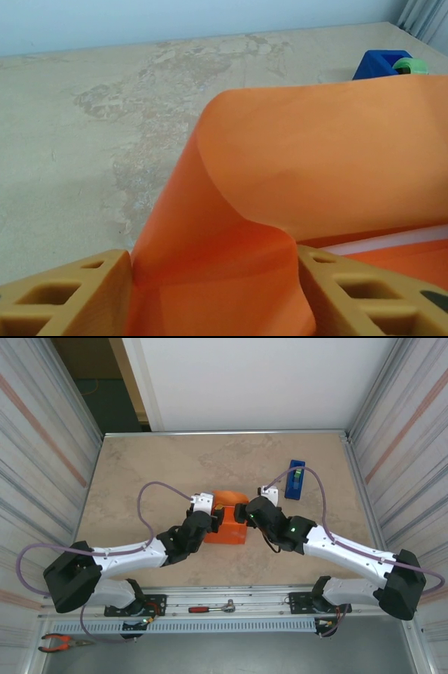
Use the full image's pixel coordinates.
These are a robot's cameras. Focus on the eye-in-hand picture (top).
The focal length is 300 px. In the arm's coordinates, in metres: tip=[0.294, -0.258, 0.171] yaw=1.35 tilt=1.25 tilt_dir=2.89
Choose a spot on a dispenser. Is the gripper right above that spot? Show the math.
Dispenser: pixel (384, 63)
Spot straight below the gripper: (205, 260)
Offset right in the image ≈ 0.236 m
Offset up in the image ≈ 0.306 m
Image right, in the arm's axes = (cos(yaw), sin(yaw)) = (cos(1.35), sin(1.35)) = (0.219, 0.976)
Image up, in the arm's axes = (-sin(yaw), cos(yaw)) = (-0.976, 0.219)
Move = offset right × image right + offset up × image up = 0.236 × (0.219, 0.976) + 0.306 × (-0.976, 0.219) = (-0.247, 0.297) m
Goal = tip + move = (0.294, -0.258) + (-0.247, 0.297) = (0.047, 0.039) m
Distance to move = √((-0.247)² + 0.297²) = 0.386 m
Lined up (within 0.02 m)? 0.386 ≥ 0.02, so no
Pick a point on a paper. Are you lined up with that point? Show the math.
Paper: pixel (304, 162)
Spot straight below the gripper: (205, 260)
Offset right in the image ≈ 0.023 m
Offset up in the image ≈ 0.010 m
Image right, in the arm's axes = (cos(yaw), sin(yaw)) = (cos(1.35), sin(1.35)) = (0.219, 0.976)
Image up, in the arm's axes = (-sin(yaw), cos(yaw)) = (-0.976, 0.219)
Move = offset right × image right + offset up × image up = 0.023 × (0.219, 0.976) + 0.010 × (-0.976, 0.219) = (-0.005, 0.025) m
Goal = tip + move = (0.294, -0.258) + (-0.005, 0.025) = (0.289, -0.233) m
Distance to move = √((-0.005)² + 0.025²) = 0.025 m
Lined up (within 0.02 m)? 0.025 ≥ 0.02, so no
